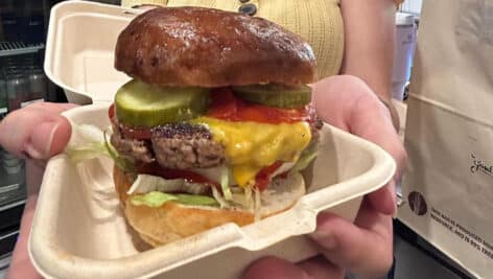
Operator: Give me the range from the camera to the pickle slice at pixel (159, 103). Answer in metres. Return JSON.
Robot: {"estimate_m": 0.430}
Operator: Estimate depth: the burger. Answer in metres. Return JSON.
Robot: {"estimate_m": 0.427}
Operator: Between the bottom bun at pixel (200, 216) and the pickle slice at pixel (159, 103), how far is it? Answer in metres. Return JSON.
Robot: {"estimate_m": 0.062}
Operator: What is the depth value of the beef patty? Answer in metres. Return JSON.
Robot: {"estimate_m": 0.420}
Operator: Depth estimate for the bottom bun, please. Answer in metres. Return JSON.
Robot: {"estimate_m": 0.417}
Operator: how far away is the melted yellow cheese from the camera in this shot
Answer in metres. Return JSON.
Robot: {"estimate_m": 0.422}
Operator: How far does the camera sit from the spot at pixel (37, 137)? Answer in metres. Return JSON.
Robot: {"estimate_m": 0.444}
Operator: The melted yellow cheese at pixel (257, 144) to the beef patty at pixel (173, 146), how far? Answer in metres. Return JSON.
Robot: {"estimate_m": 0.042}
